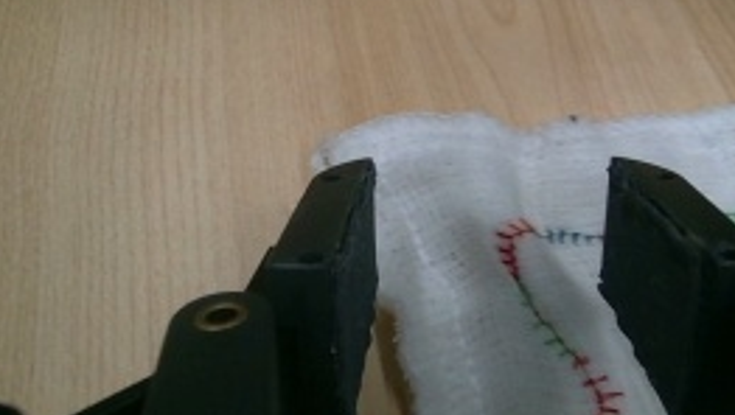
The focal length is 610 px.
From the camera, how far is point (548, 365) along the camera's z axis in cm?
11.3

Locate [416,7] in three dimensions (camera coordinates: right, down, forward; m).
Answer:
(0.012, -0.050, 0.148)

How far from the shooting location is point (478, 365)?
11.3 centimetres

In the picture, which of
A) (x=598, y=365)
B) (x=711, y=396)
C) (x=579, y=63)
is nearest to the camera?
(x=711, y=396)

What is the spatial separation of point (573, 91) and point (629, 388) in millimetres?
67

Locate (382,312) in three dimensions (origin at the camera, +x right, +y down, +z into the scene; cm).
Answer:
(0.3, 2.0, 11.8)

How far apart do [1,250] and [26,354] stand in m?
0.021

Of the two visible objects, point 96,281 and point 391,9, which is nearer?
point 96,281

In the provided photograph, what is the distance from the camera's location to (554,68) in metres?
0.140

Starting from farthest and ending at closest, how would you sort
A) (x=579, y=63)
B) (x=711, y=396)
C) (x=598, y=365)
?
1. (x=579, y=63)
2. (x=598, y=365)
3. (x=711, y=396)

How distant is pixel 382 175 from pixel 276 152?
0.023 metres

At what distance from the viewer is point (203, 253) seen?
0.404 feet

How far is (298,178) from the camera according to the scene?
0.129 m

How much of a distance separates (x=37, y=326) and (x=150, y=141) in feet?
0.133

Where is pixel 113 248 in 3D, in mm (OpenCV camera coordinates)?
(-48, 7, 124)

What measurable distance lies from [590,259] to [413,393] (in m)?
0.044

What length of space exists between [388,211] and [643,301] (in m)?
0.058

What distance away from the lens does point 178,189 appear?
5.07 inches

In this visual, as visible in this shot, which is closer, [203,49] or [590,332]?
[590,332]

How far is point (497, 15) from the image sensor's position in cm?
14.6

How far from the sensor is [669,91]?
0.450 ft

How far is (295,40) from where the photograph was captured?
0.144 meters
